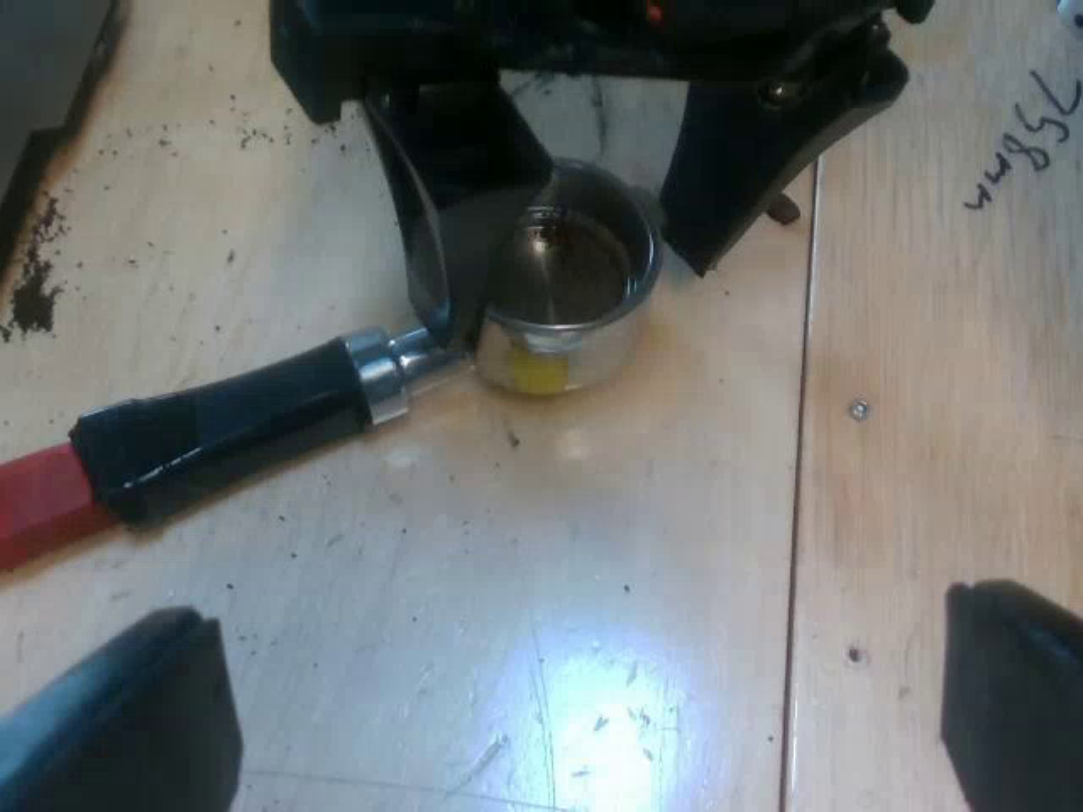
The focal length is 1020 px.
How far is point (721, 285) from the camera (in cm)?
31.5
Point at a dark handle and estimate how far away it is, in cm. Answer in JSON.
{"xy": [156, 455], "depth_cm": 25.8}
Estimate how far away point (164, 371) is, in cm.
29.9
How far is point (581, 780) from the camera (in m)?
0.26
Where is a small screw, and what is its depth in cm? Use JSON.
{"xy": [858, 410], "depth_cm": 29.9}
